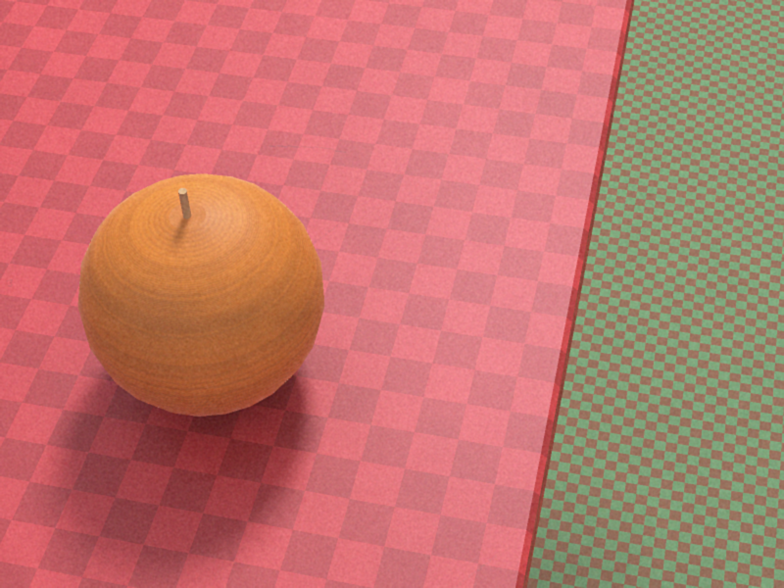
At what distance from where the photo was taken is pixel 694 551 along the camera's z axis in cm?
134.9

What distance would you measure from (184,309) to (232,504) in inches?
2.62

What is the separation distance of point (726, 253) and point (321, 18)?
109.3cm

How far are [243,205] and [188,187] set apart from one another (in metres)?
0.018

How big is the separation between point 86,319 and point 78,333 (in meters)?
0.057

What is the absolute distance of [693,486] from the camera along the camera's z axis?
139.7 centimetres

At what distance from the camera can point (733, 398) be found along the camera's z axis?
4.810 ft

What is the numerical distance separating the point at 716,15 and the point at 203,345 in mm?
1596

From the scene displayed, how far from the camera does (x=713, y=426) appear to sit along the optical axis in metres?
1.443

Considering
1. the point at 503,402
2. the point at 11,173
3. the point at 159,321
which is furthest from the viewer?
the point at 11,173

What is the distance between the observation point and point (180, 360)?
40.9cm

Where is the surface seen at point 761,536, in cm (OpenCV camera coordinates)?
(35.4, 23.2, 135.8)

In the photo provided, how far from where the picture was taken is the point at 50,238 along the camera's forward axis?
50.8cm

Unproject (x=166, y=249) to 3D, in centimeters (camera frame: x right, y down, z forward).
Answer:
(-6.5, -1.3, 40.9)

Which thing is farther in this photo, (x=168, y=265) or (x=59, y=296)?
(x=59, y=296)

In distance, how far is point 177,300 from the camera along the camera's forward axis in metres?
0.404

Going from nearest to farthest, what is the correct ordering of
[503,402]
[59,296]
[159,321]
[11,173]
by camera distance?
[159,321] < [503,402] < [59,296] < [11,173]

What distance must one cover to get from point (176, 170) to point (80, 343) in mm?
86

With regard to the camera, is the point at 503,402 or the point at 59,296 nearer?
the point at 503,402

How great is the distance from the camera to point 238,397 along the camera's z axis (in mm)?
425

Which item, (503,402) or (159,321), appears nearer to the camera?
(159,321)

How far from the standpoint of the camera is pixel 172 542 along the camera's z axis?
1.390 ft

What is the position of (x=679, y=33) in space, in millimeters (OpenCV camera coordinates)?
(376, -340, 1855)
